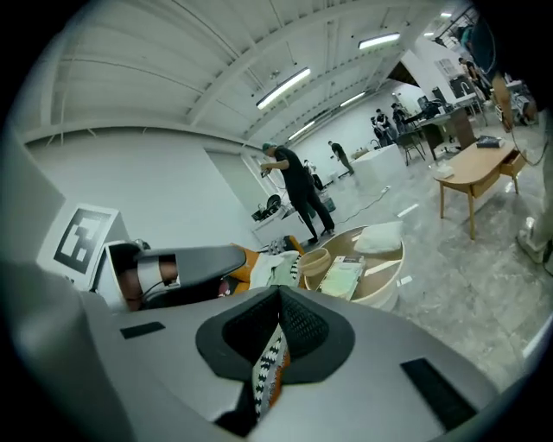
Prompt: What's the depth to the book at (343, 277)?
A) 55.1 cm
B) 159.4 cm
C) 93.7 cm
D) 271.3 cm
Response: A

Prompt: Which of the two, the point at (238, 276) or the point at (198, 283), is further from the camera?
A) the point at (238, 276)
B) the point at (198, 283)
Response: A

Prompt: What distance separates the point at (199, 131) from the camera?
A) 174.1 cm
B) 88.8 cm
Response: A

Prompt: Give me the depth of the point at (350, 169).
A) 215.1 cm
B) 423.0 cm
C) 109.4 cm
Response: B

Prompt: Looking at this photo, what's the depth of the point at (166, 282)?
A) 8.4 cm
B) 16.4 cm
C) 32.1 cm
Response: A

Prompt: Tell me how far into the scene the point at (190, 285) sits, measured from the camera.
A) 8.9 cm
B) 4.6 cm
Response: A

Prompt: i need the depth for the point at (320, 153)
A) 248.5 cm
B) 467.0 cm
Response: B

